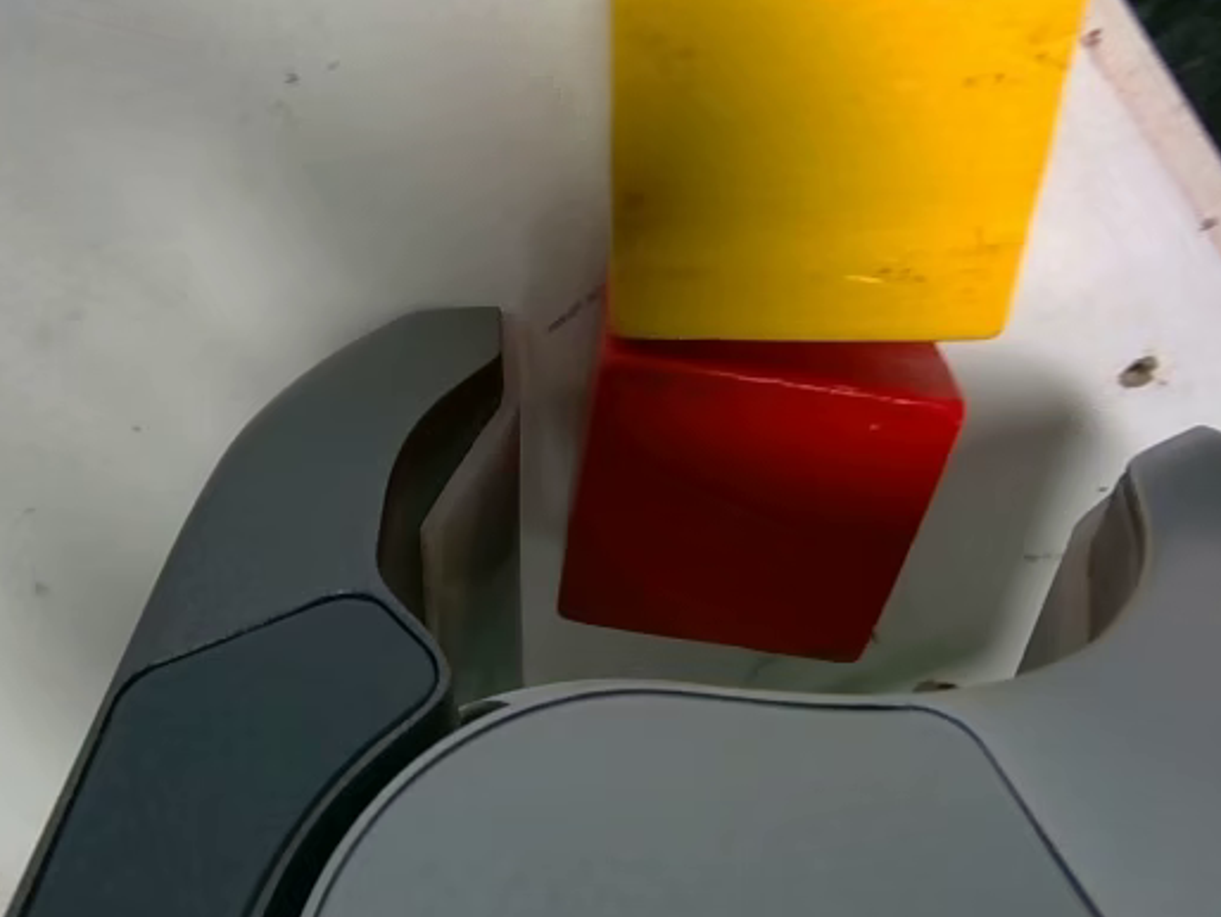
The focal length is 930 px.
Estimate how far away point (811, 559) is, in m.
0.111
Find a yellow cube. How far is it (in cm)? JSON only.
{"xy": [837, 100], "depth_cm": 8.5}
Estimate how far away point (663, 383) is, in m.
0.102
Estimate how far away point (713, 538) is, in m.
0.111
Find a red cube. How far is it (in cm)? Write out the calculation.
Location: (756, 495)
Opposite edges: (579, 456), (924, 510)
Size in pixels = √((924 − 579)² + (510 − 456)²) = 349 px
Real size ≈ 4.0 cm
Distance from the camera = focal length × real size / size in pixels = 930 × 4.0 / 349 = 10.7 cm
